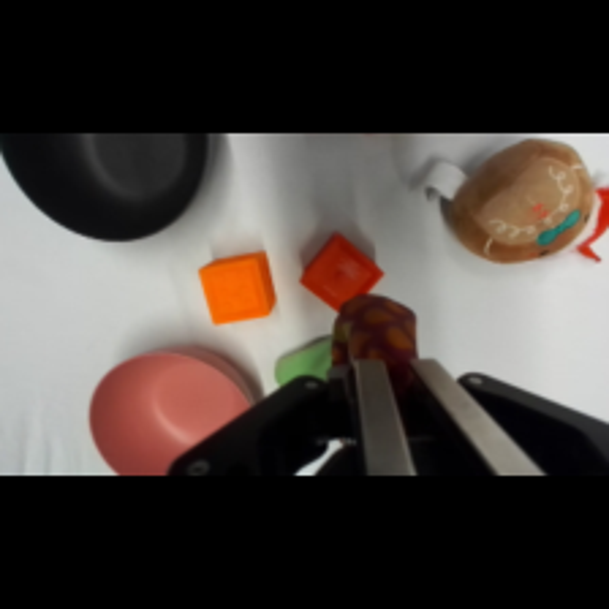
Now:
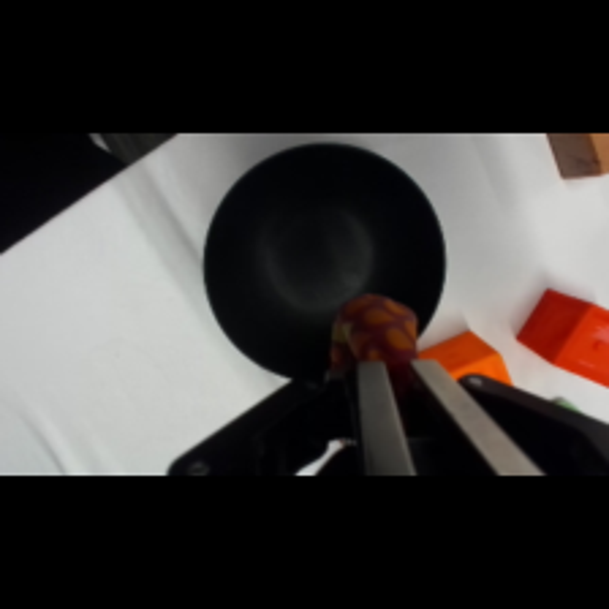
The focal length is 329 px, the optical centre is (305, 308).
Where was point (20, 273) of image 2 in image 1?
out of view
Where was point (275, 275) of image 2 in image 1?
[99, 148]
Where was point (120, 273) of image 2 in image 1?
out of view
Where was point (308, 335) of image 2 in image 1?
[114, 210]
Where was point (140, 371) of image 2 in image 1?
out of view
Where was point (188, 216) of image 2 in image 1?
out of view
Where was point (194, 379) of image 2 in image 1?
[10, 229]
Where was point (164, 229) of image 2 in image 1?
out of view
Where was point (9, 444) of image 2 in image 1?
out of view
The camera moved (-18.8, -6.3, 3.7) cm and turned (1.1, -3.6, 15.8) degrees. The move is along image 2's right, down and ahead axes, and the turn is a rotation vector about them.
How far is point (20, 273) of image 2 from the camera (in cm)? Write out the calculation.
In image 1: out of view, so can't triangulate
Depth by eye ≈ 30.8 cm
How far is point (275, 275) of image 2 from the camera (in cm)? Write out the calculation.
In image 1: (99, 148)
Lens distortion: small
With the camera's turn undone = (99, 148) rotated by (-1.1, 3.6, -15.8) degrees = (95, 218)
Disparity in x = 95 - 275 = -180 px
Pixels from centre = 95 - 305 = -210 px
Depth = (focal length · move right - pixels from centre · move ahead) / disparity = (329 · (-18.8) - (-210) · 3.7) / (-180) = (-6185.2 - (-777)) / (-180) = -5408.2 / (-180) = 30.0 cm
